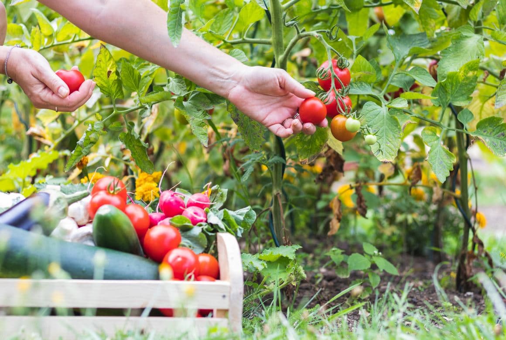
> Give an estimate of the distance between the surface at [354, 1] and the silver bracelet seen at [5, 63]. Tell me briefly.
Estimated: 0.61 meters.
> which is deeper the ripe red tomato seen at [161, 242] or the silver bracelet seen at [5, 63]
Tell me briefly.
The silver bracelet is deeper.
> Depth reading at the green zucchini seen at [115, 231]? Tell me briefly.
1.03 meters.
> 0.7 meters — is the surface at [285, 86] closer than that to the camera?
Nope
